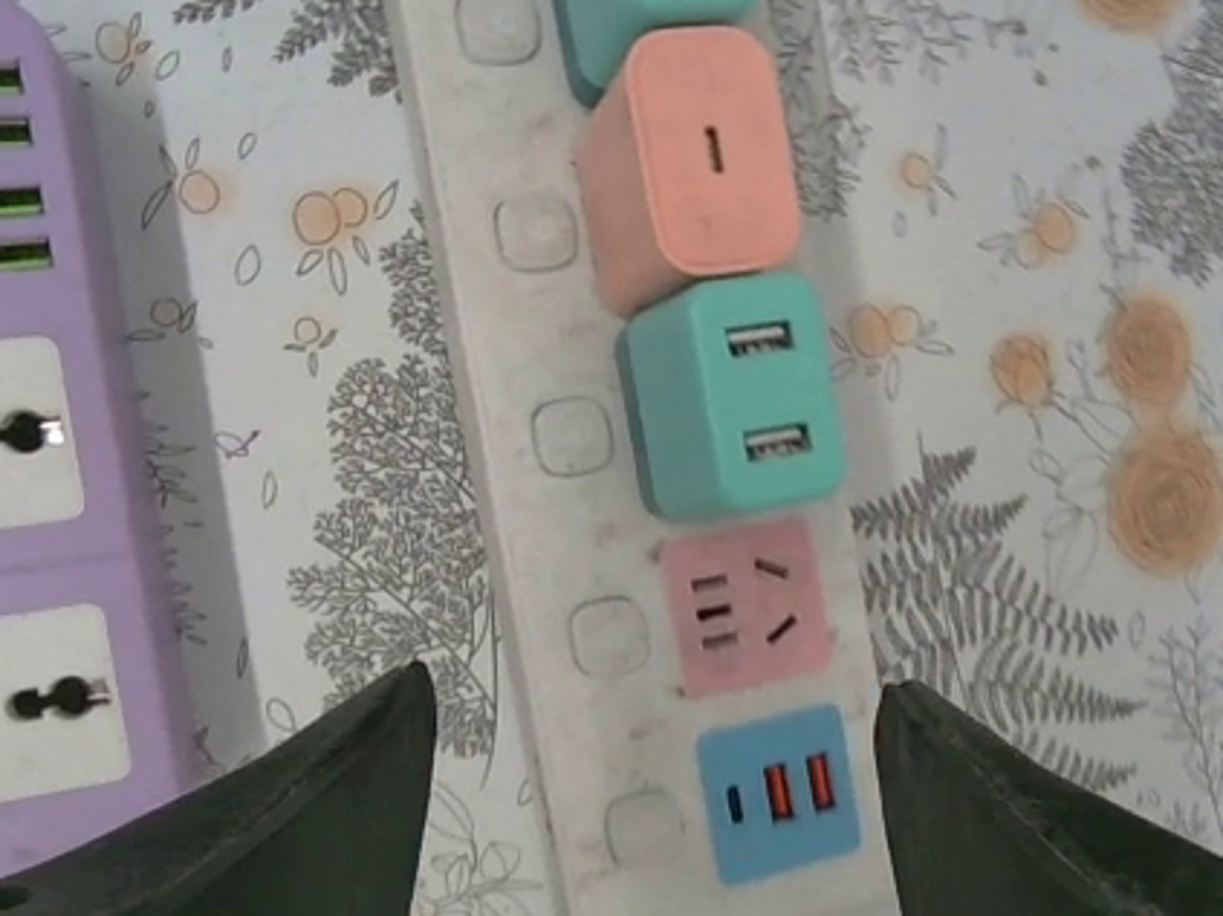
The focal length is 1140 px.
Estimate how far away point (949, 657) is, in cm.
29.3
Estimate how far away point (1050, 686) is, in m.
0.301
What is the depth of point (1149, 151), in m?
0.306
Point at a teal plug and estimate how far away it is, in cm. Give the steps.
Location: (735, 423)
Endpoints: (711, 280), (748, 511)
Size in pixels = sqrt((748 - 711)^2 + (511 - 280)^2) = 234 px
Actual size: about 4.0 cm
Distance from the camera = focal length * actual size / size in pixels = 1140 * 4.0 / 234 = 19.5 cm
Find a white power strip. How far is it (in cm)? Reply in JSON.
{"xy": [576, 544], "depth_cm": 23.4}
